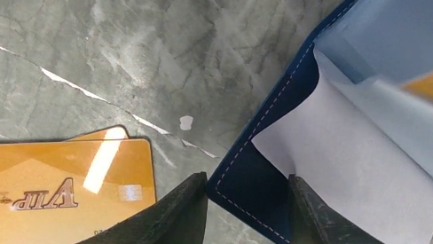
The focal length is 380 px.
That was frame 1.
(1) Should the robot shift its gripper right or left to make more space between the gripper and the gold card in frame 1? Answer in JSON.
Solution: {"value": "right"}
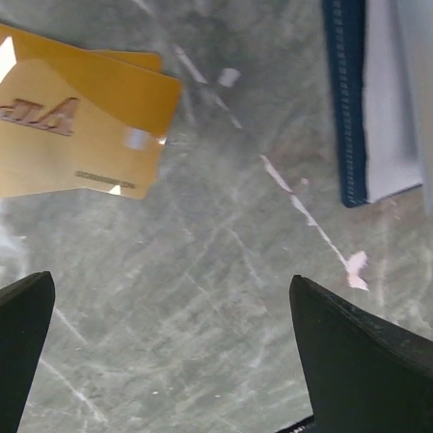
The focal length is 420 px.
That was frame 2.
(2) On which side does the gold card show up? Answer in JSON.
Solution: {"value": "left"}
